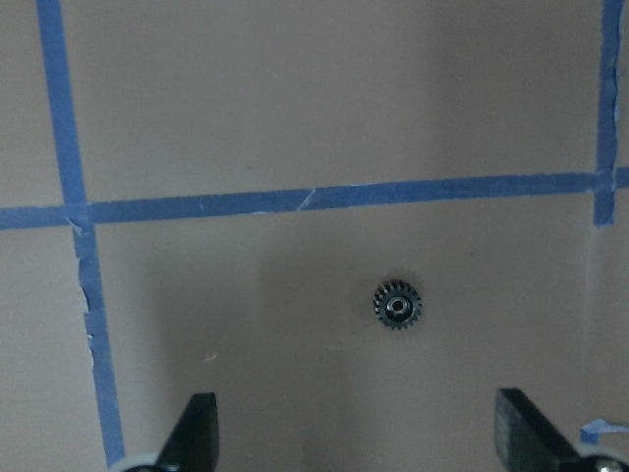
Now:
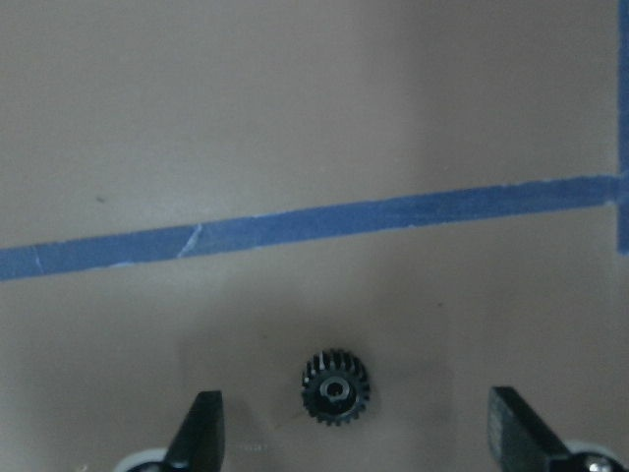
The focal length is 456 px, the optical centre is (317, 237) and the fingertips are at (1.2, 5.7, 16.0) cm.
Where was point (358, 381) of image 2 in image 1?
[415, 300]
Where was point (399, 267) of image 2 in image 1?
[445, 226]
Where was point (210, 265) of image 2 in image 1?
[318, 217]
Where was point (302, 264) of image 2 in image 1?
[380, 220]
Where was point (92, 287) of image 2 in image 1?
[237, 227]
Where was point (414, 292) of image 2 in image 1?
[454, 244]
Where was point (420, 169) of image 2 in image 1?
[464, 160]
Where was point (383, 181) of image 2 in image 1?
[440, 167]
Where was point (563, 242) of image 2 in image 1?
[557, 216]
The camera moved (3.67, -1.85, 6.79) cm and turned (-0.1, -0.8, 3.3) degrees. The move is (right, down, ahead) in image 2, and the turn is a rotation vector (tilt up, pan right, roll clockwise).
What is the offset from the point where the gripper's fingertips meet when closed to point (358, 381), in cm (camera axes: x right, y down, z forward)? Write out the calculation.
Same point in image 1: (415, 300)
Lens distortion: small
Corrected for the turn = (415, 300) rotated by (0.1, 0.8, -3.3) degrees = (425, 293)
Parallax in y = 293 - 381 = -88 px
Pixels from centre = 293 - 237 = 56 px
Depth = (focal length * move down - pixels from centre * move ahead) / parallax = (456 * (-1.85) - 56 * 6.79) / (-88) = (-843.6 - 380.24) / (-88) = -1223.84 / (-88) = 13.9 cm
Right of the camera = (x - centre x) * depth / focal length = (358 - 317) * 13.9 / 456 = 1.2 cm
Down from the camera = (y - centre y) * depth / focal length = (381 - 237) * 13.9 / 456 = 4.4 cm
From the fingertips = (right, down, depth) - fingertips = (1.2, 4.4, 13.9) - (1.2, 5.7, 16.0) = (0.0, -1.3, -2.1) cm
Between the fingers? maybe
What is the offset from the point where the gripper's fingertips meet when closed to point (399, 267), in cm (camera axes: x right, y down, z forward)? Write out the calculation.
Same point in image 1: (445, 226)
Lens distortion: small
Corrected for the turn = (445, 226) rotated by (0.1, 0.8, -3.3) degrees = (451, 218)
Parallax in x = 451 - 399 = 52 px
Pixels from centre = 451 - 317 = 134 px
Depth = (focal length * move right - pixels from centre * move ahead) / parallax = (456 * 3.67 - 134 * 6.79) / 52 = (1673.52 - 909.86) / 52 = 763.66 / 52 = 14.7 cm
Right of the camera = (x - centre x) * depth / focal length = (399 - 317) * 14.7 / 456 = 2.6 cm
Down from the camera = (y - centre y) * depth / focal length = (267 - 237) * 14.7 / 456 = 1.0 cm
From the fingertips = (right, down, depth) - fingertips = (2.6, 1.0, 14.7) - (1.2, 5.7, 16.0) = (1.4, -4.7, -1.3) cm
Between the fingers? no
